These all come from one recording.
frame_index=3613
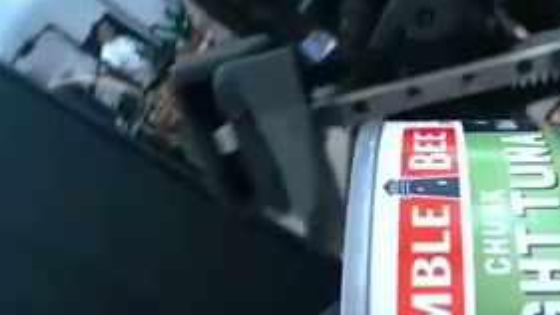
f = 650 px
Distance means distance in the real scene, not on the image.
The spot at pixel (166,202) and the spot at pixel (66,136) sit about 1.0 feet from each other.
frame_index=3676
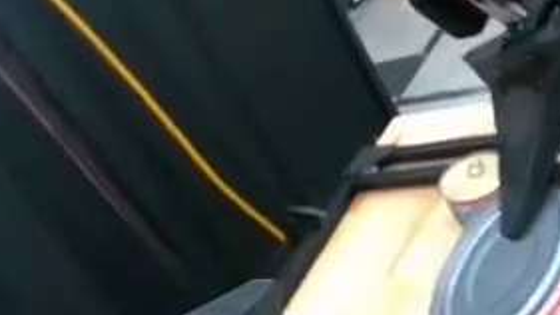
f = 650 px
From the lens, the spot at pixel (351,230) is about 2.7 feet away.
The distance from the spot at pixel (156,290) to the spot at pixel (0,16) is 2.7 feet.
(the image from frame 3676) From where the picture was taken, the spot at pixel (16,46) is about 6.2 feet away.
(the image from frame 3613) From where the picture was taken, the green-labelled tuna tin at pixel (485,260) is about 0.3 feet away.
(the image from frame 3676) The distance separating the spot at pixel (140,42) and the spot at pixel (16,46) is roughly 1.1 feet.
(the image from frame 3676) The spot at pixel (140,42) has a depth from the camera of 5.9 feet.
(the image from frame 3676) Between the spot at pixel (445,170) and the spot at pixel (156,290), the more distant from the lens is the spot at pixel (156,290).
